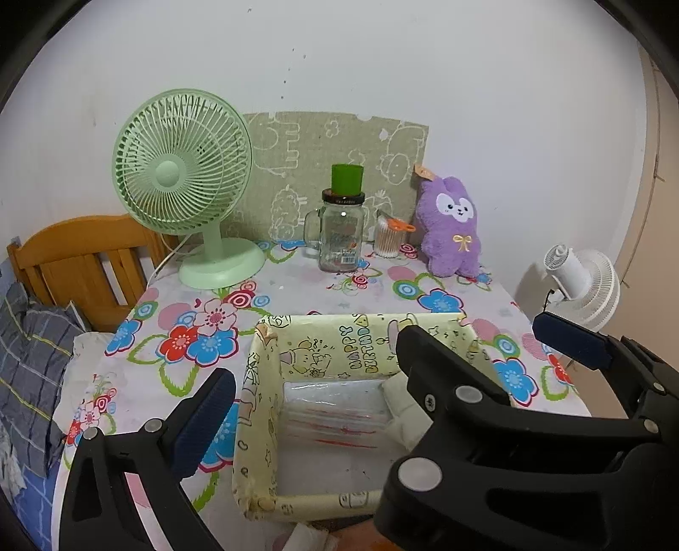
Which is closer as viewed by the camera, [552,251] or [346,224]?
[346,224]

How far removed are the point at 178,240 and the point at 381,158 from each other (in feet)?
1.622

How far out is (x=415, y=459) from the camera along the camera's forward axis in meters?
0.039

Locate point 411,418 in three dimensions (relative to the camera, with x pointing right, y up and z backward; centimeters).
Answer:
(5.7, -10.1, -19.2)

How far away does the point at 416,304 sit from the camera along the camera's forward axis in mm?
406

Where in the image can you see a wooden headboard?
(81, 259)

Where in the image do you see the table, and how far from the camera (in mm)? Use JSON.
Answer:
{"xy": [140, 382], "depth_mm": 240}

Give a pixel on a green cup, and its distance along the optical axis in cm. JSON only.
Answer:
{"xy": [347, 178], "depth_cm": 38.1}

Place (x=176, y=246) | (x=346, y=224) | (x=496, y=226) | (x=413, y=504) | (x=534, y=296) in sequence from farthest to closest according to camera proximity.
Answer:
(x=534, y=296)
(x=496, y=226)
(x=176, y=246)
(x=346, y=224)
(x=413, y=504)

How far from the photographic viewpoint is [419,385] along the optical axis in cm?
7.1

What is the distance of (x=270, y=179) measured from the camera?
0.484 meters

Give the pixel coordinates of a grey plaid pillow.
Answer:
(30, 360)

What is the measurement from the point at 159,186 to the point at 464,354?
396 mm

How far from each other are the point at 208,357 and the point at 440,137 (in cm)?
58.6

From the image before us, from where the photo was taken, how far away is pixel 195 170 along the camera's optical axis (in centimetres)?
25.7

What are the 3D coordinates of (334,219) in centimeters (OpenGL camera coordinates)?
(-1.2, 12.4, -40.8)

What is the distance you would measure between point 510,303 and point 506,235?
29.4 centimetres

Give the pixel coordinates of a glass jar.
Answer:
(342, 233)

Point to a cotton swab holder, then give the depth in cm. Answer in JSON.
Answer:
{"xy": [388, 240], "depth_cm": 50.7}

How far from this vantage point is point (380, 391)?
259 millimetres

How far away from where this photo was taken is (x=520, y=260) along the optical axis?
66.7cm

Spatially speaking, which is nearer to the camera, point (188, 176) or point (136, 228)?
point (188, 176)

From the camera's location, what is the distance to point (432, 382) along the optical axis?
0.067m
